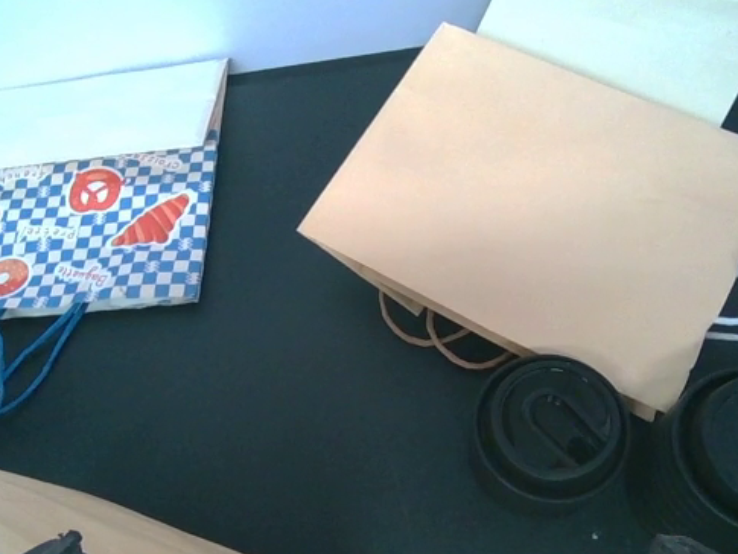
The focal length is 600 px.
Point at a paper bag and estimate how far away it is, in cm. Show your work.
Position in the image: (577, 219)
Edge pixels: (367, 129), (730, 288)
Span in the image = sqrt((730 - 367)^2 + (288 - 129)^2) = 396 px
True span: about 26.5 cm
Depth = focal length * true span / span in the image = 600 * 26.5 / 396 = 40.2 cm
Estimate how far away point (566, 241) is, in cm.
39.3
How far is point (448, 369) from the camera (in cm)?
41.9
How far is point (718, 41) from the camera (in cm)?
43.5
